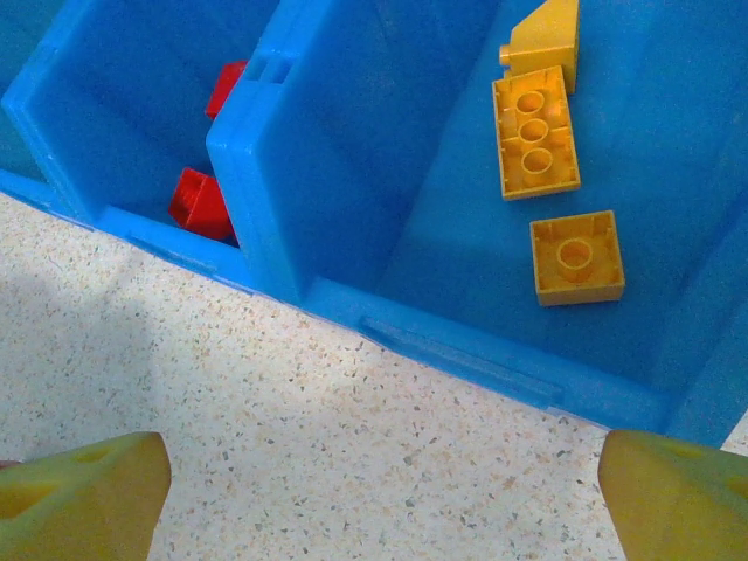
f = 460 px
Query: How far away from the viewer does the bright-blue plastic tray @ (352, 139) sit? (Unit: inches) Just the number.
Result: 7.3
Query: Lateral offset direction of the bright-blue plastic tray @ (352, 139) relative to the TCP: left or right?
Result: left
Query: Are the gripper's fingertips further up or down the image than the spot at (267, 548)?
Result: up
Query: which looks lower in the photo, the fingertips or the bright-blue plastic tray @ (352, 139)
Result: the fingertips
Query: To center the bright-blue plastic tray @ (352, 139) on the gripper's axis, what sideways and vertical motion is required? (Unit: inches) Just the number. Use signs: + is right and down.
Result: [-0.5, -1.7]
